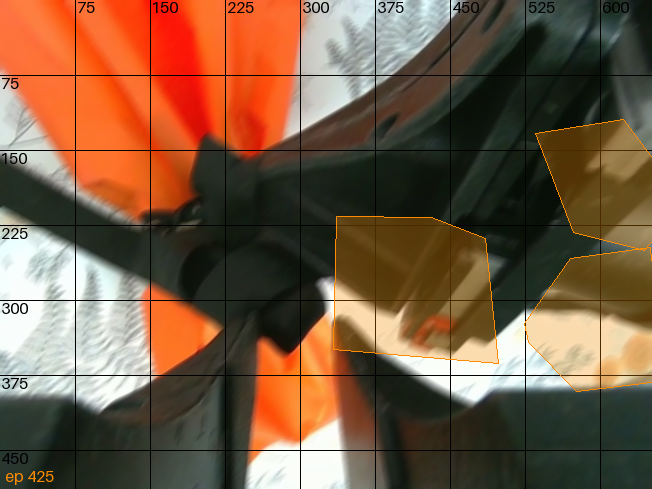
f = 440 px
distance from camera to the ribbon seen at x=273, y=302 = 15.2 centimeters
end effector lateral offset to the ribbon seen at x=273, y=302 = 0.7 centimeters left
